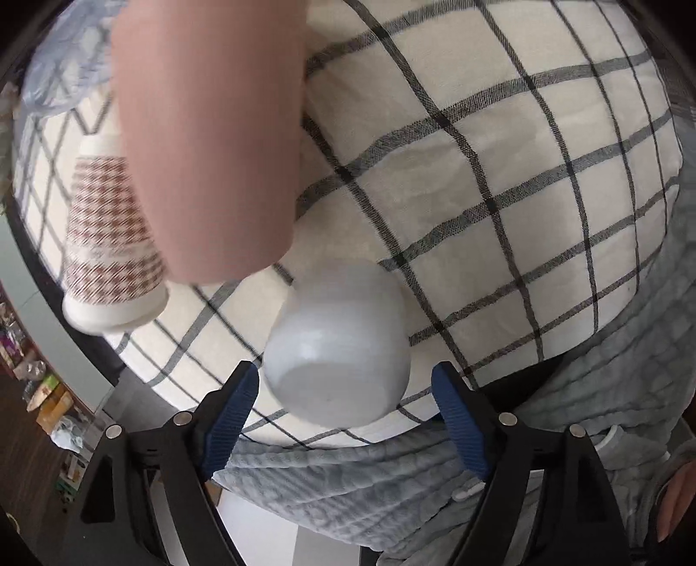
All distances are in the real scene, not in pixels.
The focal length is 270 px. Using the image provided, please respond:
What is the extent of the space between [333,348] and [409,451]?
22.0cm

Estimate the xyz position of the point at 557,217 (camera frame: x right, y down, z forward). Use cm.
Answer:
(12.0, -4.5, 11.1)

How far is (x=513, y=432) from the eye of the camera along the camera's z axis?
0.063m

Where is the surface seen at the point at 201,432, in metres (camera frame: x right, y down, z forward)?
(-0.044, 0.041, 0.065)

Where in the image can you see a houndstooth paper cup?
(108, 244)

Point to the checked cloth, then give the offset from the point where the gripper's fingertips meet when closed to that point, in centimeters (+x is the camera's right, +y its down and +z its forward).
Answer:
(500, 174), offset (7.7, -9.5, -2.5)

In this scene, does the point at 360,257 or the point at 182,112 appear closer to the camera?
the point at 182,112

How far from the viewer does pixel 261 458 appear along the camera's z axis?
0.243m

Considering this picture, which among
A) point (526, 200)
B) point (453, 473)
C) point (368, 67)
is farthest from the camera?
point (453, 473)

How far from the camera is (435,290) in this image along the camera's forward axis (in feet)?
0.469

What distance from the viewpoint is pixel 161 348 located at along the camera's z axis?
19.1 cm

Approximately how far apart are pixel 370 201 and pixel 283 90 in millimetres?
67

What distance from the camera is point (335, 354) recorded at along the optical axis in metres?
0.090

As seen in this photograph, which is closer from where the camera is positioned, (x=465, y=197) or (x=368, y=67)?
(x=368, y=67)

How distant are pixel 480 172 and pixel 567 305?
0.119 metres

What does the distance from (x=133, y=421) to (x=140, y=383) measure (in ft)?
3.369

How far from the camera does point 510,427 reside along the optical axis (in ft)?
0.213

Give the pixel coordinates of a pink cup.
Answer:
[208,139]

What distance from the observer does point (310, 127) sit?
103 mm

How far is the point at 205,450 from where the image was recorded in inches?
2.40
